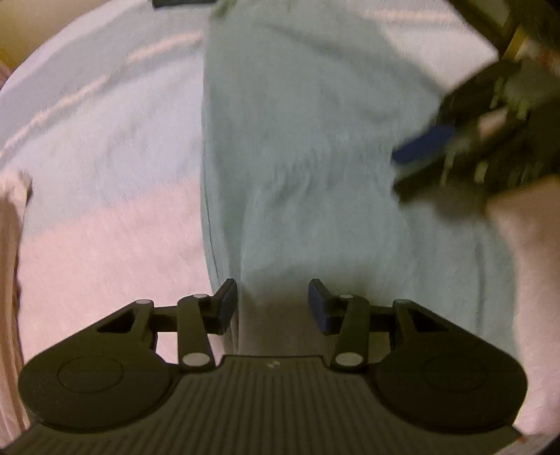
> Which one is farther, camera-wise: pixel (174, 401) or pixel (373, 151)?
Pixel (373, 151).
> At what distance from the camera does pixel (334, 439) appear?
Around 0.040 meters.
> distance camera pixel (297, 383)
Around 0.058 meters.
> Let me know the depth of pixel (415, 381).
Around 0.052 meters.
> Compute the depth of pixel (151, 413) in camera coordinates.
Around 0.044 meters.
